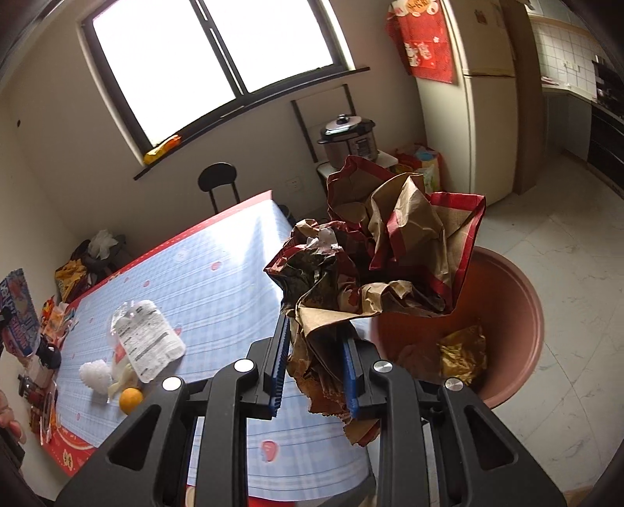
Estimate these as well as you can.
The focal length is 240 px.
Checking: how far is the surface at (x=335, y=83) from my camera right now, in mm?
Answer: It's roughly 1159 millimeters from the lens.
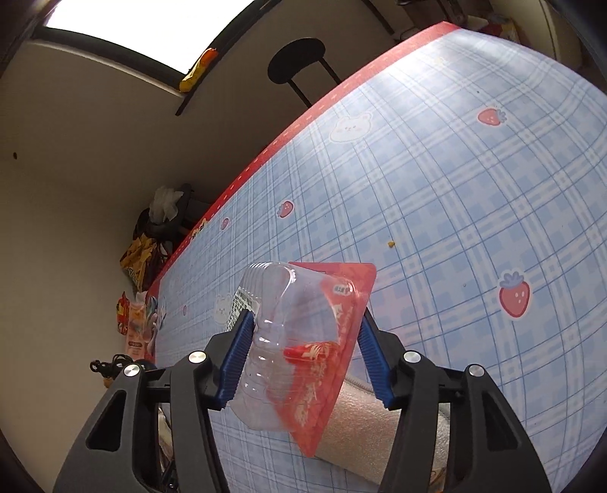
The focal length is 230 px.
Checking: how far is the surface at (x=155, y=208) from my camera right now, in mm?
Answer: It's roughly 1043 millimeters from the lens.
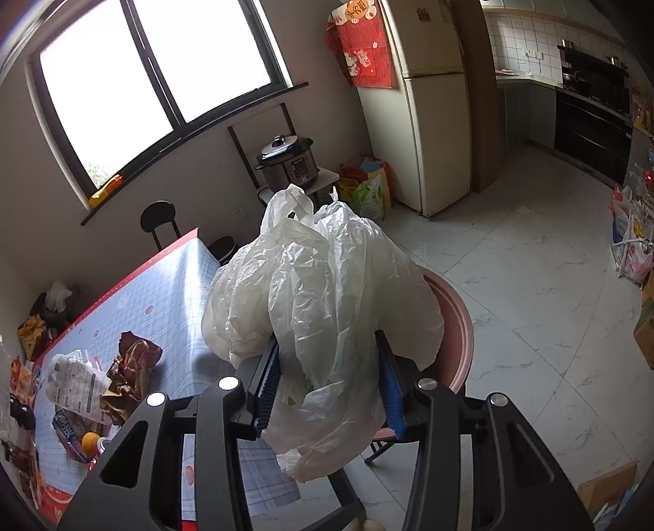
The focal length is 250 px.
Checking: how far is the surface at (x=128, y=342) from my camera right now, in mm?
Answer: It's roughly 310 millimeters from the lens.
